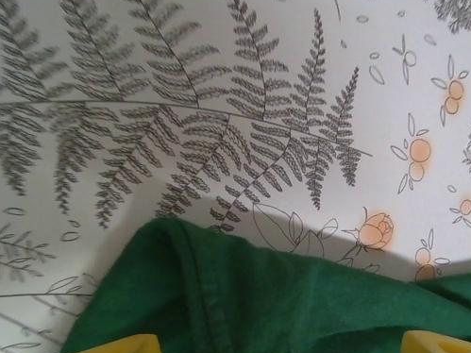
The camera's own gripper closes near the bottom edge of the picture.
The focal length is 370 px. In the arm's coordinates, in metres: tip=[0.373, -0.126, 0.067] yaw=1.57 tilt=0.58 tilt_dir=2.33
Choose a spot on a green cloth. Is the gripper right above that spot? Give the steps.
Green cloth: at (280, 344)
Going straight down, the gripper lands at: (259, 330)
Error right in the picture ≈ 0.007 m
Error up in the picture ≈ -0.006 m
Picture right, in the arm's axes = (cos(yaw), sin(yaw)) = (cos(1.57), sin(1.57)) = (0.001, 1.000)
Picture up, in the arm's axes = (-sin(yaw), cos(yaw)) = (-1.000, 0.001)
Move = error right * picture right + error up * picture up = 0.007 * (0.001, 1.000) + (-0.006) * (-1.000, 0.001) = (0.006, 0.007) m
New position = tip + move = (0.373, -0.126) + (0.006, 0.007) = (0.379, -0.119) m
Length of the move = sqrt(0.006^2 + 0.007^2) = 0.009 m
Lined up (within 0.02 m)? 0.009 < 0.02, so yes
